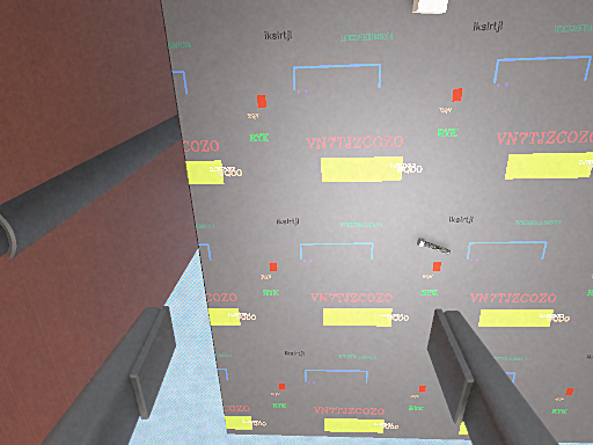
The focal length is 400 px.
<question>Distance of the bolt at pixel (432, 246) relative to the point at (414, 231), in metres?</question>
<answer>0.027 m</answer>
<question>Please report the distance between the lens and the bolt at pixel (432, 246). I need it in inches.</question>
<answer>18.4 in</answer>
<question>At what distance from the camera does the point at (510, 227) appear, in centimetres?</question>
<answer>46.0 cm</answer>
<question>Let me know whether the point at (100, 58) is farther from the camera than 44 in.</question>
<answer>No</answer>
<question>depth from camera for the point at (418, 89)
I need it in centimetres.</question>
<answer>40.5 cm</answer>
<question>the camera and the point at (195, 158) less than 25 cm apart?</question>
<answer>No</answer>
